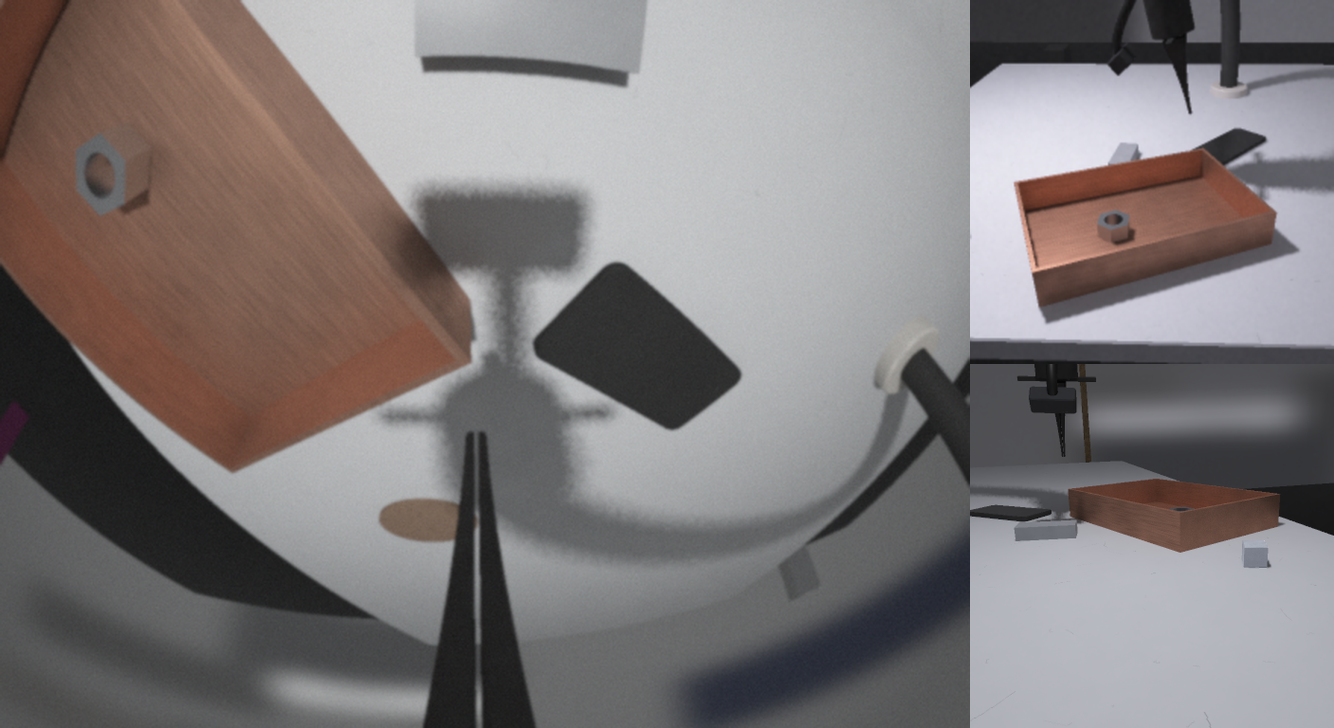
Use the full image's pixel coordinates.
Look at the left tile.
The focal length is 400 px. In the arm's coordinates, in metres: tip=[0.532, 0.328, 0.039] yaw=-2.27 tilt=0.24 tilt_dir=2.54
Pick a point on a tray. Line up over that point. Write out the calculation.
Tray: at (213, 228)
Spot straight below the gripper: (470, 261)
Gap right in the image ~ -0.130 m
Gap up in the image ~ 0.030 m
Image right, in the arm's axes = (cos(yaw), sin(yaw)) = (cos(-2.27), sin(-2.27)) = (-0.644, -0.765)
Image up, in the arm's axes = (-sin(yaw), cos(yaw)) = (0.765, -0.644)
Move = gap right * image right + gap up * image up = -0.130 * (-0.644, -0.765) + 0.030 * (0.765, -0.644) = (0.107, 0.080) m
New position = tip + move = (0.532, 0.328) + (0.107, 0.080) = (0.639, 0.408) m
Distance to move = sqrt(0.107**2 + 0.080**2) = 0.134 m
Lined up before the move (within 0.02 m)? 0.134 >= 0.02, so no
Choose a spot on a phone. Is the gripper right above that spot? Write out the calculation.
Phone: at (637, 349)
Spot straight below the gripper: (470, 261)
Gap right in the image ~ 0.096 m
Gap up in the image ~ -0.050 m
Image right, in the arm's axes = (cos(yaw), sin(yaw)) = (cos(-2.27), sin(-2.27)) = (-0.644, -0.765)
Image up, in the arm's axes = (-sin(yaw), cos(yaw)) = (0.765, -0.644)
Move = gap right * image right + gap up * image up = 0.096 * (-0.644, -0.765) + (-0.050) * (0.765, -0.644) = (-0.100, -0.041) m
New position = tip + move = (0.532, 0.328) + (-0.100, -0.041) = (0.432, 0.287) m
Distance to move = sqrt((-0.100)**2 + (-0.041)**2) = 0.108 m
Lined up (within 0.02 m)? 0.108 >= 0.02, so no
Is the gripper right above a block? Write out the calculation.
Block: at (534, 31)
Spot straight below the gripper: (470, 261)
Gap right in the image ~ 0.021 m
Gap up in the image ~ 0.105 m
Image right, in the arm's axes = (cos(yaw), sin(yaw)) = (cos(-2.27), sin(-2.27)) = (-0.644, -0.765)
Image up, in the arm's axes = (-sin(yaw), cos(yaw)) = (0.765, -0.644)
Move = gap right * image right + gap up * image up = 0.021 * (-0.644, -0.765) + 0.105 * (0.765, -0.644) = (0.067, -0.084) m
New position = tip + move = (0.532, 0.328) + (0.067, -0.084) = (0.599, 0.244) m
Distance to move = sqrt(0.067**2 + (-0.084)**2) = 0.107 m
Lined up (within 0.02 m)? 0.107 >= 0.02, so no
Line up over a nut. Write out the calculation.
Nut: at (98, 170)
Spot straight below the gripper: (470, 261)
Gap right in the image ~ -0.190 m
Gap up in the image ~ 0.081 m
Image right, in the arm's axes = (cos(yaw), sin(yaw)) = (cos(-2.27), sin(-2.27)) = (-0.644, -0.765)
Image up, in the arm's axes = (-sin(yaw), cos(yaw)) = (0.765, -0.644)
Move = gap right * image right + gap up * image up = -0.190 * (-0.644, -0.765) + 0.081 * (0.765, -0.644) = (0.184, 0.093) m
New position = tip + move = (0.532, 0.328) + (0.184, 0.093) = (0.716, 0.421) m
Distance to move = sqrt(0.184**2 + 0.093**2) = 0.206 m
Lined up before the move (within 0.02 m)? 0.206 >= 0.02, so no
